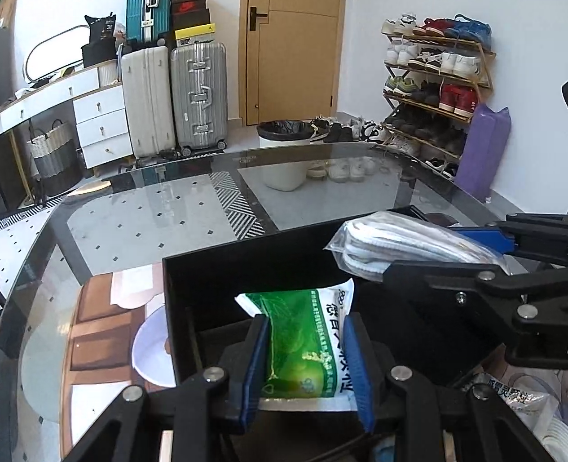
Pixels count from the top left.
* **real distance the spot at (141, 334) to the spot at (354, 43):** 2.62 m.
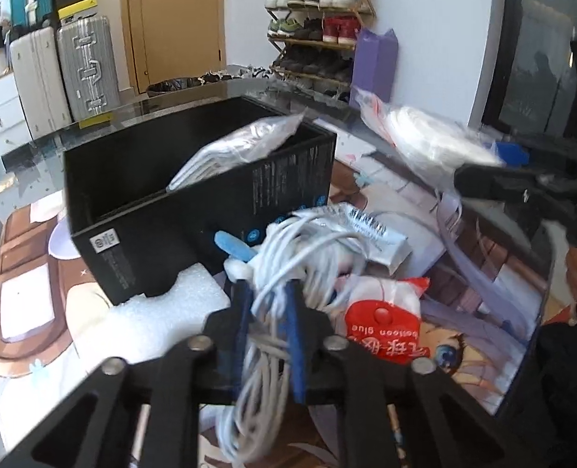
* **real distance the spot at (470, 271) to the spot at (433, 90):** 1.50 m.
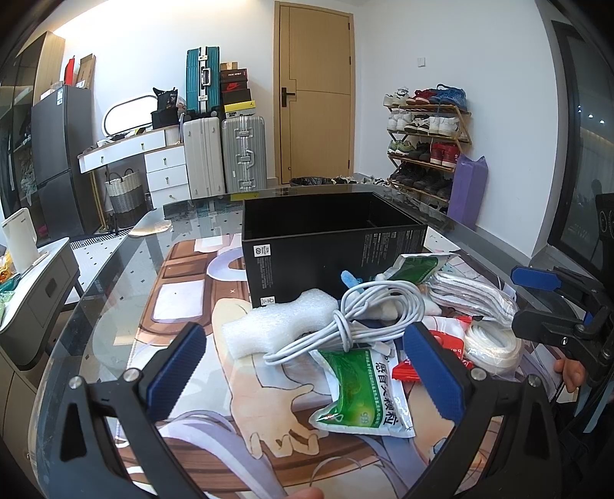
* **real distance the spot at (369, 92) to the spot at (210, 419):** 2.77 m.
